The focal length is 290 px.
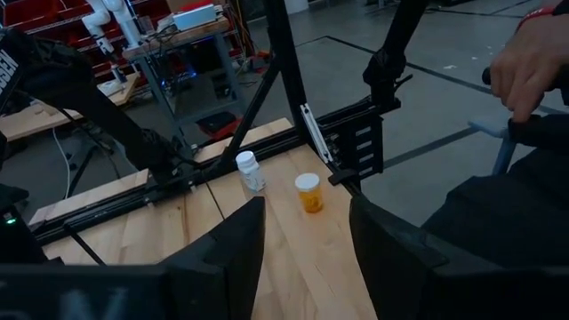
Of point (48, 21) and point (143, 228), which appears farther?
point (48, 21)

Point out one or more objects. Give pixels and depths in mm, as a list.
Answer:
- whitish bottle (251, 171): 604 mm

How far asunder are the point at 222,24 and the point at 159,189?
5.703 ft

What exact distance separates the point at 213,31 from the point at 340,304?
2.114m

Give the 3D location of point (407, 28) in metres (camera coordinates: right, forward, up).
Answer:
(0.267, 0.631, 0.298)

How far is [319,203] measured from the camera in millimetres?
548

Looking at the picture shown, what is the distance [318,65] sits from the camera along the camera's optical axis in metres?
3.769

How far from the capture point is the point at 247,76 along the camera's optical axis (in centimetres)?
418.9

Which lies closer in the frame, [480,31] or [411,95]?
[411,95]

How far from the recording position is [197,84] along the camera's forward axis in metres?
3.076

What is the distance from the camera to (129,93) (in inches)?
79.65

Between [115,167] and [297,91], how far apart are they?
257.7cm

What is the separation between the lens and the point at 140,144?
0.598 m

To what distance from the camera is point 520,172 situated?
0.729m

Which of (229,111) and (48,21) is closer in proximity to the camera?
(229,111)

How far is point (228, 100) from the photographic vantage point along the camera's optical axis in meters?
2.579

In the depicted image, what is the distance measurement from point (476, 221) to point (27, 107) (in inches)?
121.19

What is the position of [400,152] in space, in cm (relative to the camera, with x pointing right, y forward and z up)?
(79.5, 200.6, 7.1)
